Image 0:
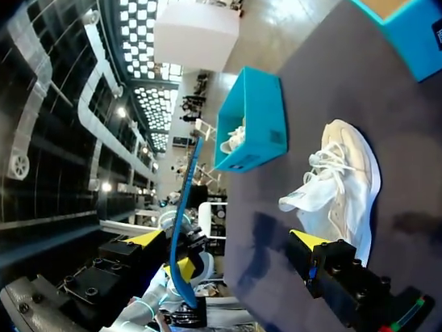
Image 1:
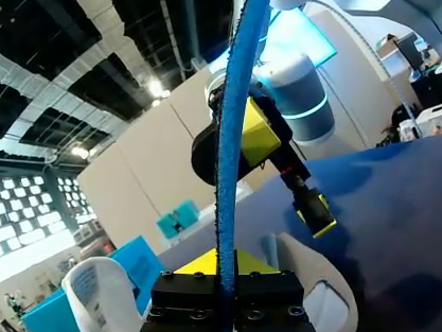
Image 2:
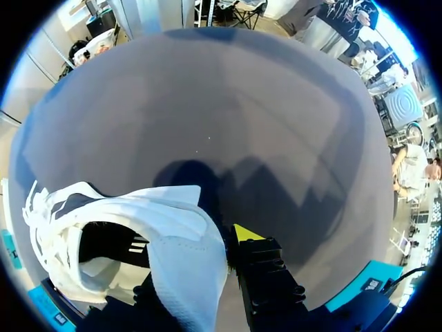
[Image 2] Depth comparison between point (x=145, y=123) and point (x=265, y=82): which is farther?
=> point (x=265, y=82)
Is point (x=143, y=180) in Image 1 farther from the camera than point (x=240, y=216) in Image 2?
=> yes
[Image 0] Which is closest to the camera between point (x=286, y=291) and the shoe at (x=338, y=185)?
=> the shoe at (x=338, y=185)
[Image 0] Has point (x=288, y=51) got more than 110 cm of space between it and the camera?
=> yes
